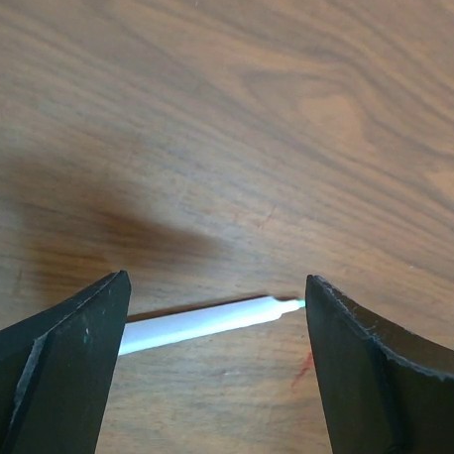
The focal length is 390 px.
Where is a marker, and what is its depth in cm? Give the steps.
Location: (176, 327)
Opposite edges: (207, 308), (213, 333)
Apparent span = √((213 - 207)² + (333 - 308)²) = 26 px
Real span ≈ 1.3 cm
Distance from the camera = focal length · real span / apparent span = 390 · 1.3 / 26 = 19.5 cm
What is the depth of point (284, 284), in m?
0.210
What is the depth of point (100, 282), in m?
0.131
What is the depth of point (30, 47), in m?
0.149
